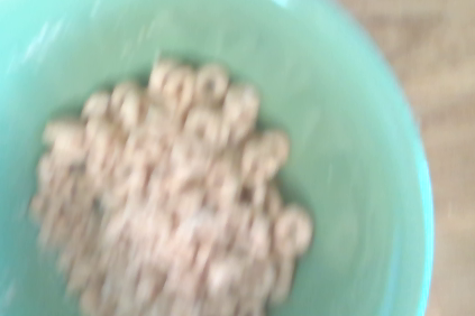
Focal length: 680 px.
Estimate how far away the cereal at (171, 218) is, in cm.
23.7
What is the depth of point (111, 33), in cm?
22.4
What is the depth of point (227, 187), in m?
0.22
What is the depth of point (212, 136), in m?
0.23
